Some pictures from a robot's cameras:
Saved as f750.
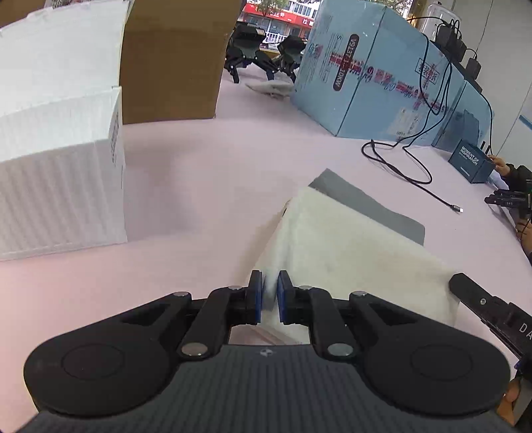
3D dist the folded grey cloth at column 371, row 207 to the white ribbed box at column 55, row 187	13 inches.
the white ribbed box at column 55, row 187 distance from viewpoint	5 inches.
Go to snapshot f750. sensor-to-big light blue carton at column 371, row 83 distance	15 inches.
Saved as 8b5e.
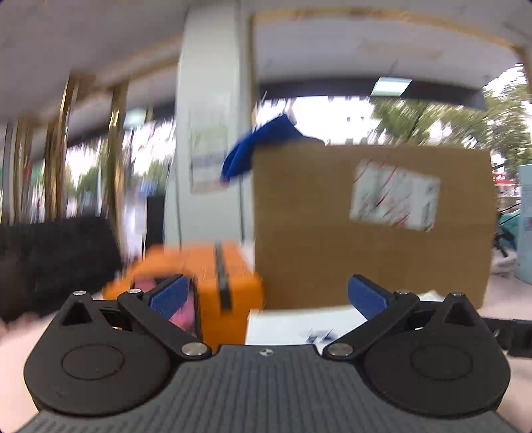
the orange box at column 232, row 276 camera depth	12 inches.
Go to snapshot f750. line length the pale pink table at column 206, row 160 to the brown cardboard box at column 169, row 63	6 inches.
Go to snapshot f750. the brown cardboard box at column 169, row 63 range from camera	11 inches.
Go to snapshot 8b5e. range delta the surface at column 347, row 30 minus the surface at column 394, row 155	70 inches.
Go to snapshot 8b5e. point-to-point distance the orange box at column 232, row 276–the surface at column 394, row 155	11 inches.
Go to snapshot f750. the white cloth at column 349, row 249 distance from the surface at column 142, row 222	7 inches.
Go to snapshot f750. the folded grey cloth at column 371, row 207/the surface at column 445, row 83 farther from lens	The surface at column 445, row 83.
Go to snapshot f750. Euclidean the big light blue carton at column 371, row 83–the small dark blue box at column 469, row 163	19 inches.
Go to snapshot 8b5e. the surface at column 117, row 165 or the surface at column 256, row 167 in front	The surface at column 256, row 167.
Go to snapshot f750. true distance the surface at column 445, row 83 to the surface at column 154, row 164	28 inches.
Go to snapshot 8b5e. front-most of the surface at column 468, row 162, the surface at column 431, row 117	The surface at column 468, row 162.
